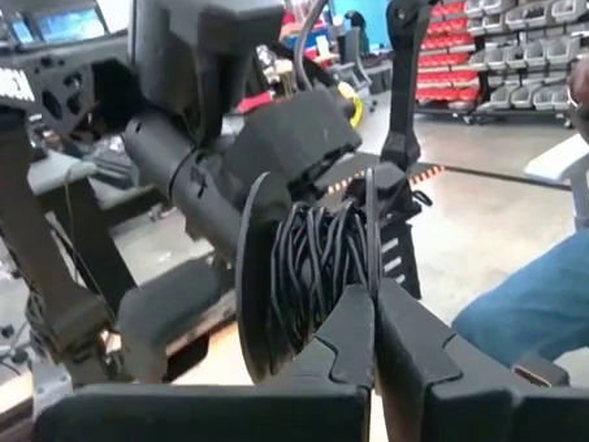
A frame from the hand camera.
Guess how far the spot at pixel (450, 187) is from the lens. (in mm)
Estimated at 2750 mm.
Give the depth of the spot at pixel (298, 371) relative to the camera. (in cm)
About 6.0 cm from the camera.
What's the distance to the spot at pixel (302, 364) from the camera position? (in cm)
Around 6.2 cm.
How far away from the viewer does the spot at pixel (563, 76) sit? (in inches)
Depth: 121.8 in.
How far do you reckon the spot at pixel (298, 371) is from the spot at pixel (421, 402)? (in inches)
Roughly 0.8 in.
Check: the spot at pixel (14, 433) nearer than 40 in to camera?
Yes
